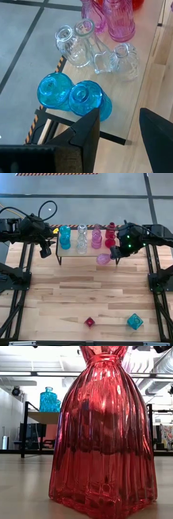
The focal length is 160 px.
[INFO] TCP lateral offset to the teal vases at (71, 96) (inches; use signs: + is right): -3
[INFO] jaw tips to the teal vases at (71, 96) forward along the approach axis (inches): 5
